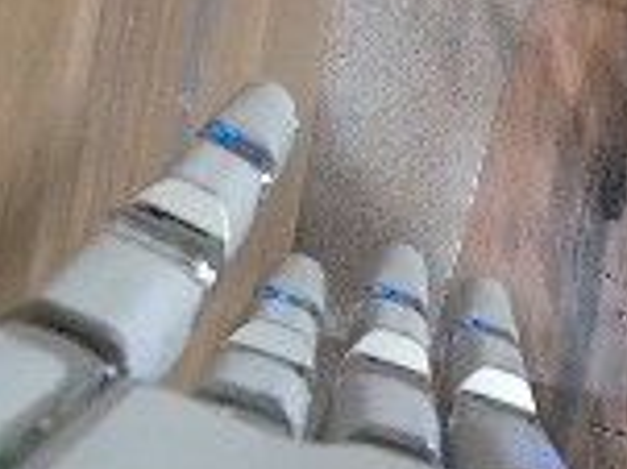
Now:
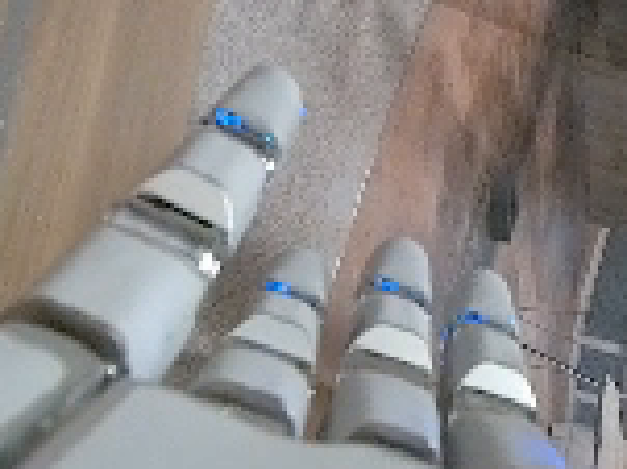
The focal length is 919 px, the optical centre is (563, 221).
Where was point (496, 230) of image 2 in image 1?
[607, 209]
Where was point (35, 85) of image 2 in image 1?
[212, 71]
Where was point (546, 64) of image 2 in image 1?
out of view
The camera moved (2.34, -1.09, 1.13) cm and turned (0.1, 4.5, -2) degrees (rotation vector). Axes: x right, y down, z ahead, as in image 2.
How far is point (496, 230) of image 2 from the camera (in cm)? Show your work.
In image 1: (607, 209)
Lens distortion: small
With the camera's turn undone = (607, 209) rotated by (-0.1, -4.5, 2) degrees = (535, 211)
Shift in x = 535 - 496 = 39 px
Pixels from centre = 535 - 563 = -28 px
Depth = (focal length * move right - pixels from centre * move ahead) / shift = (919 * 2.34 - (-28) * 1.13) / 39 = (2150.46 - (-31.64)) / 39 = 2182.1 / 39 = 56.0 cm
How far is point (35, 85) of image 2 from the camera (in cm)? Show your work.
In image 1: (212, 71)
Lens distortion: small, but non-square pixels can throw off triangulation
Depth: about 27.2 cm
